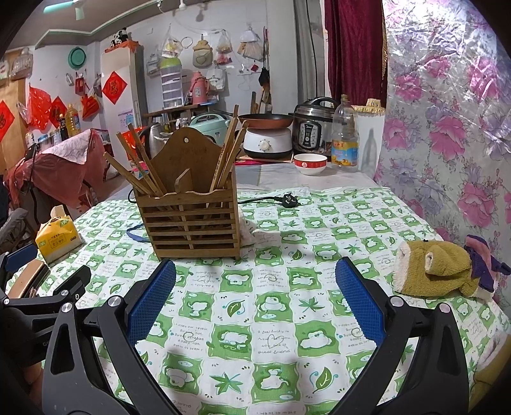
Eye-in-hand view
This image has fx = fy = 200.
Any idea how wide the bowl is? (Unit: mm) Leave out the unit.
109

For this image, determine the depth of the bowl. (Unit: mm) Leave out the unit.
625

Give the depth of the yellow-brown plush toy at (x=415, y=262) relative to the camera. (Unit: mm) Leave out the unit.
190

